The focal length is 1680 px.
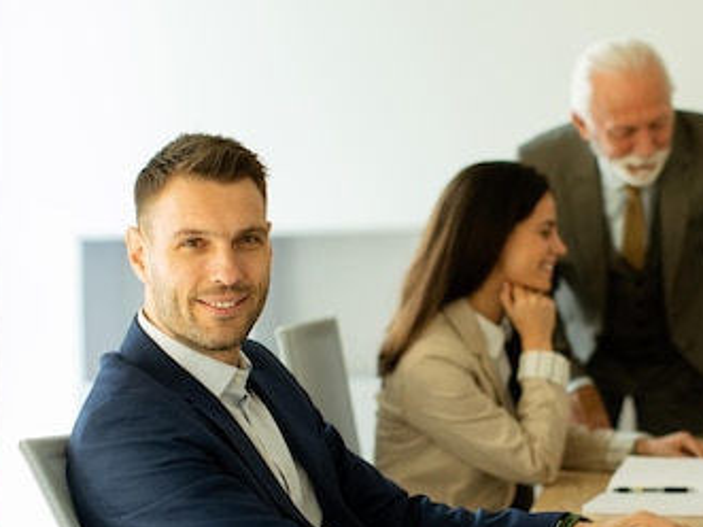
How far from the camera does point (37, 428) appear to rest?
5.28m

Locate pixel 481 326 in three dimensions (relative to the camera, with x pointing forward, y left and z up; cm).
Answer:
(327, -25, -12)

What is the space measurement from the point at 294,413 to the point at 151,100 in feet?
9.50

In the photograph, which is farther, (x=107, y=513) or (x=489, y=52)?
(x=489, y=52)

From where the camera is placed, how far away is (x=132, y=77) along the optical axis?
517cm

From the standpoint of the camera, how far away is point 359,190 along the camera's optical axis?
5.11 m

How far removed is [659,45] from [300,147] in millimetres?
1125

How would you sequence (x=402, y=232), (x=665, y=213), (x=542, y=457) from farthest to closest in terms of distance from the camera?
1. (x=402, y=232)
2. (x=665, y=213)
3. (x=542, y=457)

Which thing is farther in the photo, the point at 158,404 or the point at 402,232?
the point at 402,232

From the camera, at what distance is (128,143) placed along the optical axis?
5167 millimetres

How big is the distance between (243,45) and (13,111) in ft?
2.39

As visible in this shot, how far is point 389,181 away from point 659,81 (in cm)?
131

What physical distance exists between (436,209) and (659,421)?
108cm

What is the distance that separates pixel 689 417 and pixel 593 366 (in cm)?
28

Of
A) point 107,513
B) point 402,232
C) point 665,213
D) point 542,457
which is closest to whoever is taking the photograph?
point 107,513

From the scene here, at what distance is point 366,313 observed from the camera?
5147mm

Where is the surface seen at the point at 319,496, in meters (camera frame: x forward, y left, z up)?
(2.37, 0.04, -0.33)

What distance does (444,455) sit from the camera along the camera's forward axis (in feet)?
10.4

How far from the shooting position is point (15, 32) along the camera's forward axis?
17.1 feet

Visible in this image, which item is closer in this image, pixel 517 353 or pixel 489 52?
pixel 517 353

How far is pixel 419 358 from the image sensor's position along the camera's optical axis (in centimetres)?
312

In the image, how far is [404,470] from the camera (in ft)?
10.5

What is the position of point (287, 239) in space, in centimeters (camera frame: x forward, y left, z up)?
(523, 20, 8)
